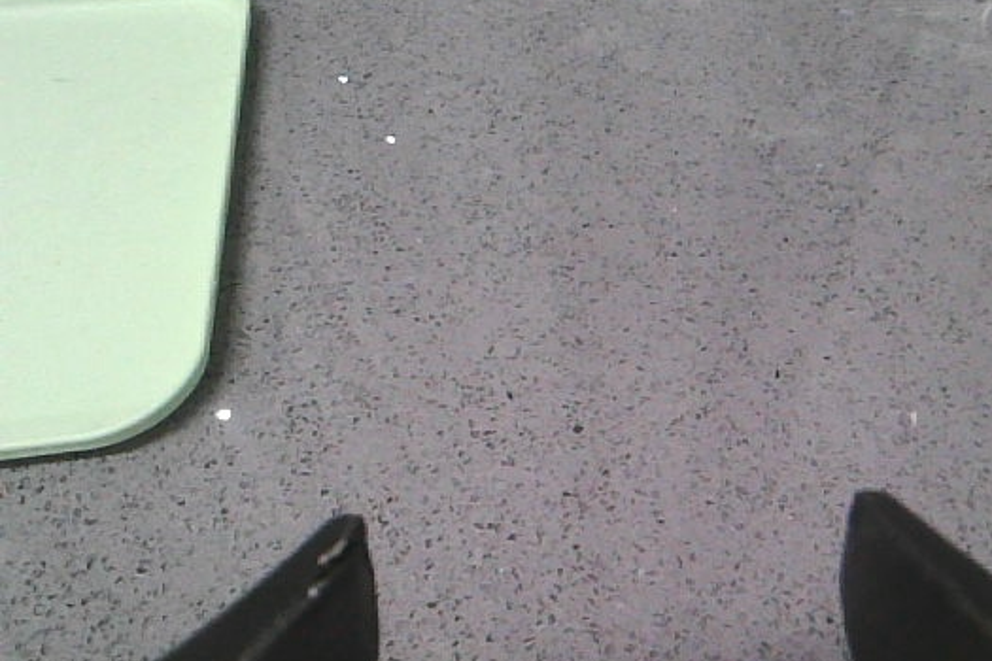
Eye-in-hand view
Question: Sideways move to line up with the green tray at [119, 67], please. Answer in centimetres.
Answer: 22.3 cm to the left

Question: Question for the scene: gripper goes 20 cm ahead in its facing direction — is the green tray still beyond it?
Answer: Yes

Question: From the end effector's own viewpoint, up or down to point at the green tray?
Answer: Up

